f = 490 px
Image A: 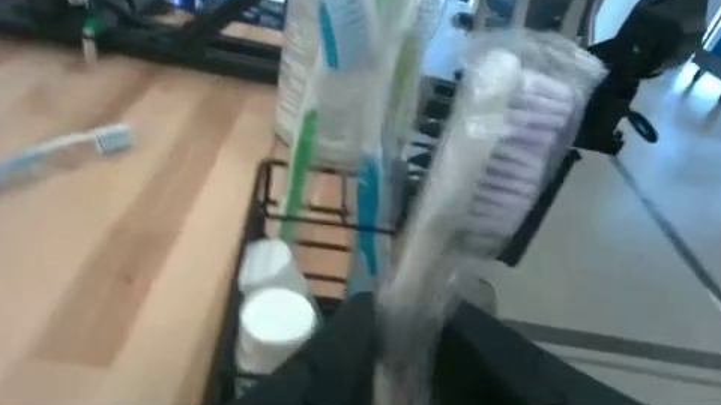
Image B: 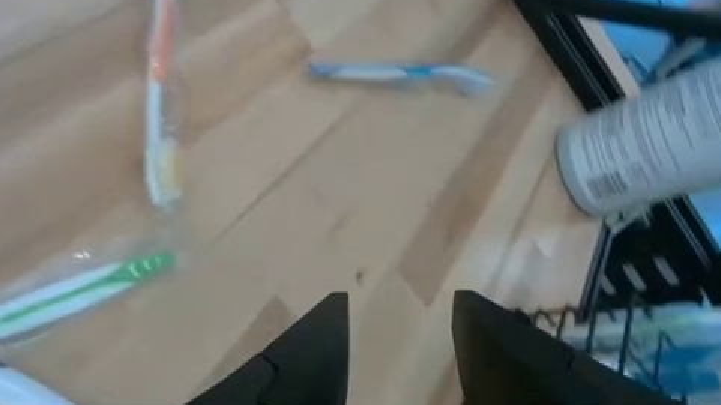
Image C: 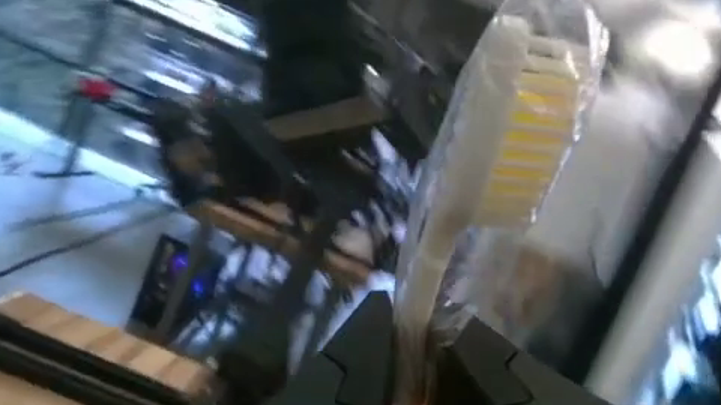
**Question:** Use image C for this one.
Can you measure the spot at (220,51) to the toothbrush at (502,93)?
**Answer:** About 176.0 inches, straight-line.

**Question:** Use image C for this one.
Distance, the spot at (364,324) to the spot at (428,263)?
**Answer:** My estimate is 0.6 inches.

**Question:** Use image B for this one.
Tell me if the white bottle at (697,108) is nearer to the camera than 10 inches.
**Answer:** no

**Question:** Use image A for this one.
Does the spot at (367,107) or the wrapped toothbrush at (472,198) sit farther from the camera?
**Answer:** It's the spot at (367,107).

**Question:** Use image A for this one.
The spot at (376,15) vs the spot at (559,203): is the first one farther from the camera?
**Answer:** no

